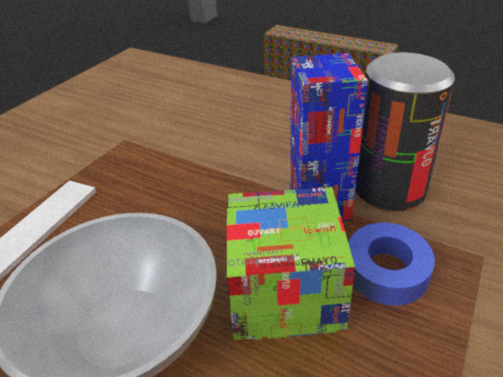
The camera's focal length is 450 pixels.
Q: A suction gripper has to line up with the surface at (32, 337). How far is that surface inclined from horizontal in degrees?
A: 49
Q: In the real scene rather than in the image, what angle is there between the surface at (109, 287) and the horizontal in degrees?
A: 36
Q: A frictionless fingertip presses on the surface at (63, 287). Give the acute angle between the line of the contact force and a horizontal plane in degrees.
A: 44
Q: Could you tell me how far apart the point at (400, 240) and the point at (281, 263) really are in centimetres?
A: 11.7
